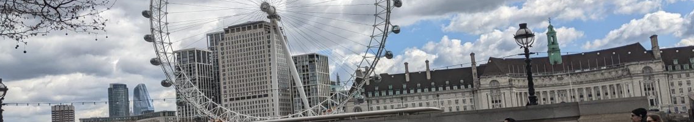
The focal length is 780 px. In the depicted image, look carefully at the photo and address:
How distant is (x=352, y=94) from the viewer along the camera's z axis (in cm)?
6166

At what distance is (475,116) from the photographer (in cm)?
2569

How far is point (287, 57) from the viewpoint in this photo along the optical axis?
204 feet

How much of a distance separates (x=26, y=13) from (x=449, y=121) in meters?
15.3

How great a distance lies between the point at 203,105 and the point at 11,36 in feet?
167

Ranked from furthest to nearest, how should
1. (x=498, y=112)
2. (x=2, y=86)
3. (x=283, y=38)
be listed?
(x=283, y=38), (x=498, y=112), (x=2, y=86)

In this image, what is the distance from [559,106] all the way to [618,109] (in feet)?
5.81

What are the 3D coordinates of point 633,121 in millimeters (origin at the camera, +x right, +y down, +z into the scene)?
(4780, 1017, 13016)

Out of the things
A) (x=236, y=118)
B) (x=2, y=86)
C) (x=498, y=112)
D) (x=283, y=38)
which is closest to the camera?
(x=2, y=86)

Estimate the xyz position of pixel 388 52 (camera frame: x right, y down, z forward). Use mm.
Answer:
(3200, -641, 60323)

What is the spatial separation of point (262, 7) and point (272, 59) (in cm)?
558

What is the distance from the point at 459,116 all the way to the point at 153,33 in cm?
3969

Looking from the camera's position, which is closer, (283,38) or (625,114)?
(625,114)

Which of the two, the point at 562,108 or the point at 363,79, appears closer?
the point at 562,108

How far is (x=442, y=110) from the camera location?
3617cm

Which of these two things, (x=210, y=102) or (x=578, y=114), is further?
(x=210, y=102)

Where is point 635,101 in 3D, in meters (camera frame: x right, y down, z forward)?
(8.54, 1.20, 23.06)

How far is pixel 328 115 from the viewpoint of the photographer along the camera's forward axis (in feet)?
115

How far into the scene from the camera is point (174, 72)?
6211cm

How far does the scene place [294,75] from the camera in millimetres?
61675

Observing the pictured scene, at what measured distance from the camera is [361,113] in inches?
1395

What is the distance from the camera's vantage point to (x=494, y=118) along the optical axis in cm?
2541

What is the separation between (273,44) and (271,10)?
143 inches
